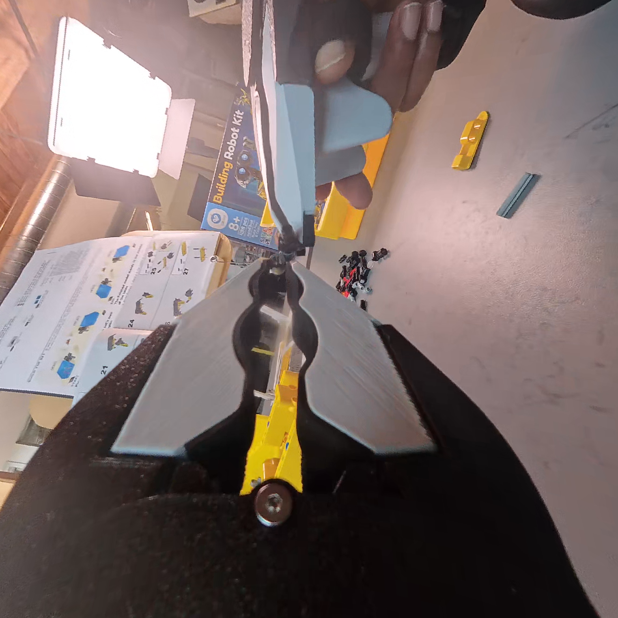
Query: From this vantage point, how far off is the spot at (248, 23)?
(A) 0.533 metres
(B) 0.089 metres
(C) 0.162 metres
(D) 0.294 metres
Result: C
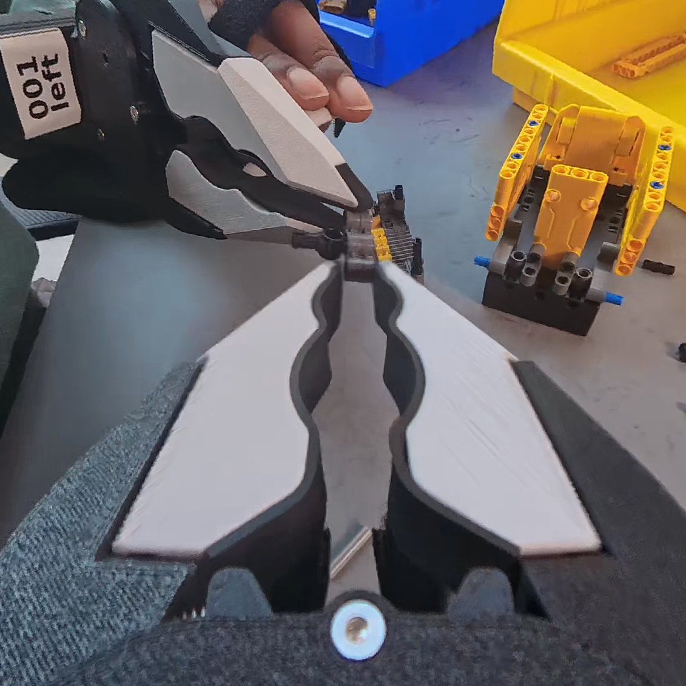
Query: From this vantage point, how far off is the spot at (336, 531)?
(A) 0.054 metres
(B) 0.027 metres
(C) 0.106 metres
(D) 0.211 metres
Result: D
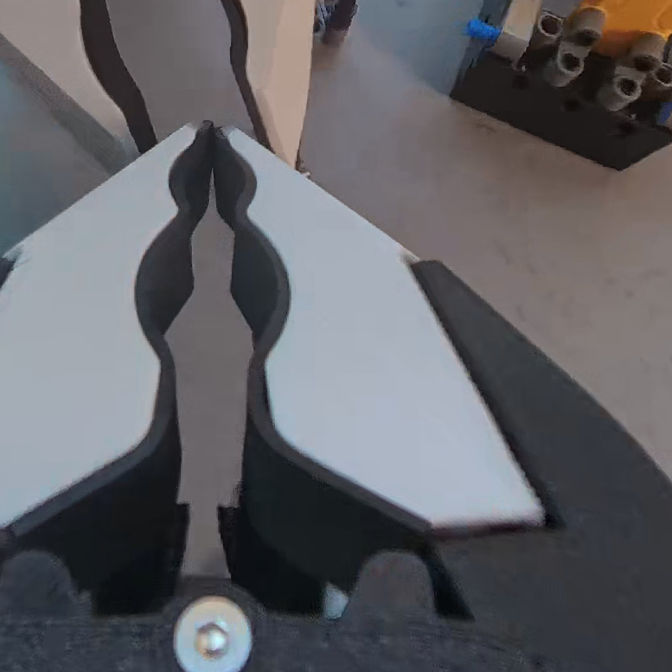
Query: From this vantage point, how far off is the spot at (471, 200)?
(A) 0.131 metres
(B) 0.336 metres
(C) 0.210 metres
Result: C
